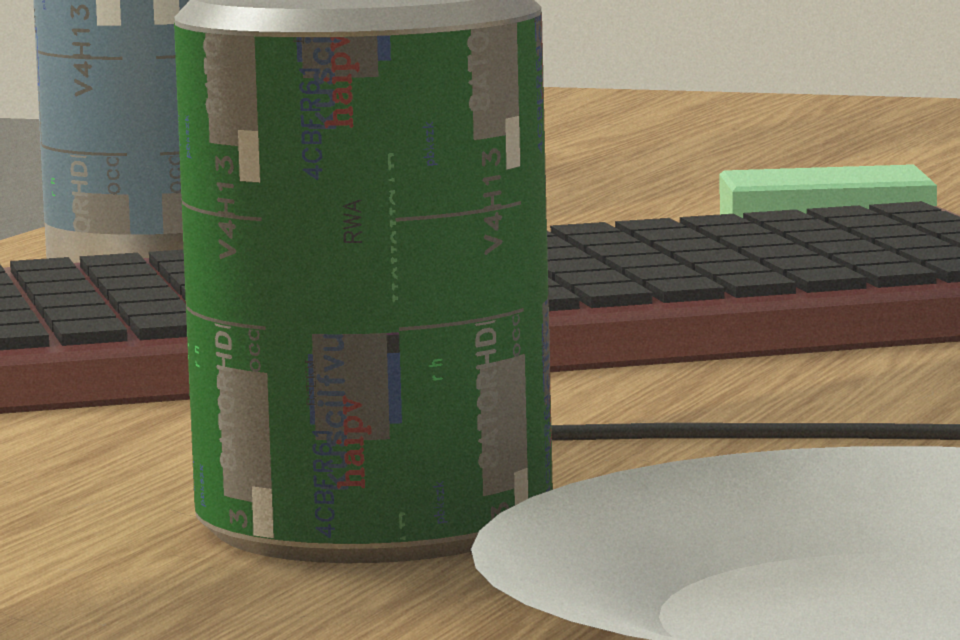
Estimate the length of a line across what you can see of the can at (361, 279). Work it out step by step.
Physical size ≈ 7.3 cm
Opposite edges: (185, 283), (547, 275)
Size in pixels = √((547 − 185)² + (283 − 275)²) = 362 px
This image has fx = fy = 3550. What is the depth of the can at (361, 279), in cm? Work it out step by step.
Depth = focal length × physical size / size in pixels = 3550 × 7.3 / 362 = 71.6 cm
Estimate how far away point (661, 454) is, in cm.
79.0
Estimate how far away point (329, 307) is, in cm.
68.9
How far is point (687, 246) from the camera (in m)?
0.96
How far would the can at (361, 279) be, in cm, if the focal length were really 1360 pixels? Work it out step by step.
Depth = focal length × physical size / size in pixels = 1360 × 7.3 / 362 = 27.4 cm
